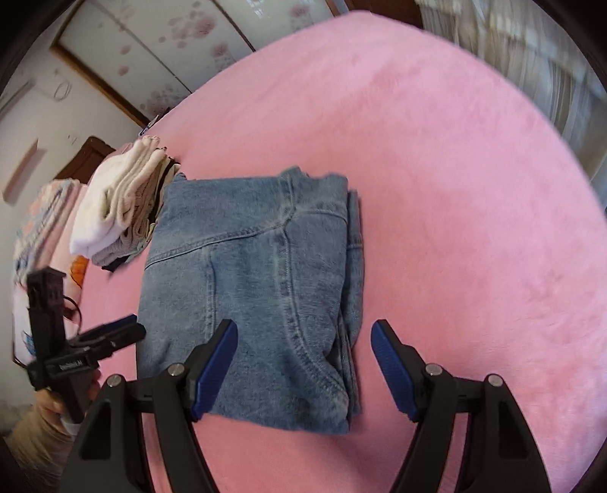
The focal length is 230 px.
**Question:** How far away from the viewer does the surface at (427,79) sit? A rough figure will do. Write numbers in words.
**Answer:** two hundred twenty-nine millimetres

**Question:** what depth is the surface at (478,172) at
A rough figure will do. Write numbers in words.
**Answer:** one hundred sixty-two millimetres

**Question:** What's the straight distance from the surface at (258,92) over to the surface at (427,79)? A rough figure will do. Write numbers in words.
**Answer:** four hundred fourteen millimetres

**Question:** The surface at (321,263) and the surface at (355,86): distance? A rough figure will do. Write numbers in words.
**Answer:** three hundred nineteen millimetres

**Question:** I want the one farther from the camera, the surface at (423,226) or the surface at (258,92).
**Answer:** the surface at (258,92)

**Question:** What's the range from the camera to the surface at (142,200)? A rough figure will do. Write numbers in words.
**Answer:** four hundred fifteen millimetres

